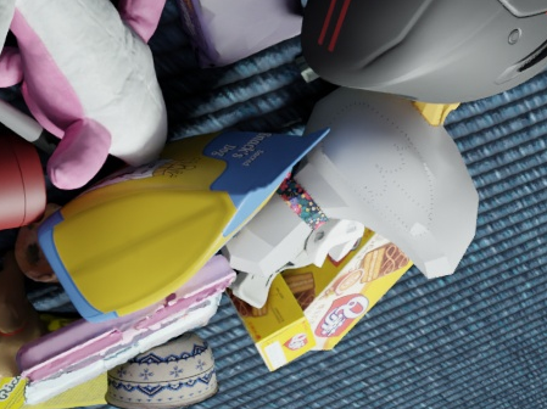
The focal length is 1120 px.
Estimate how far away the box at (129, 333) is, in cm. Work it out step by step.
Edges: (21, 377), (234, 275)
Physical size across the line of sight ≈ 21.4 cm
Size in pixels = √((234 - 21)² + (377 - 275)²) = 236 px
Depth = focal length × physical size / size in pixels = 1120 × 21.4 / 236 = 101.6 cm
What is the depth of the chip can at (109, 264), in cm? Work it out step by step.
Edges: (18, 247), (222, 243)
Physical size across the line of sight ≈ 19.4 cm
Size in pixels = √((222 - 18)² + (247 - 243)²) = 204 px
Depth = focal length × physical size / size in pixels = 1120 × 19.4 / 204 = 106.5 cm
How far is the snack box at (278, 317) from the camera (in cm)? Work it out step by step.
Edges: (234, 294), (275, 370)
Physical size across the line of sight ≈ 9.4 cm
Size in pixels = √((275 - 234)² + (370 - 294)²) = 86 px
Depth = focal length × physical size / size in pixels = 1120 × 9.4 / 86 = 122.4 cm
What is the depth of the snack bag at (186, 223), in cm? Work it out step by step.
Edges: (61, 288), (326, 130)
Physical size across the line of sight ≈ 25.1 cm
Size in pixels = √((326 - 61)² + (288 - 130)²) = 309 px
Depth = focal length × physical size / size in pixels = 1120 × 25.1 / 309 = 91.0 cm
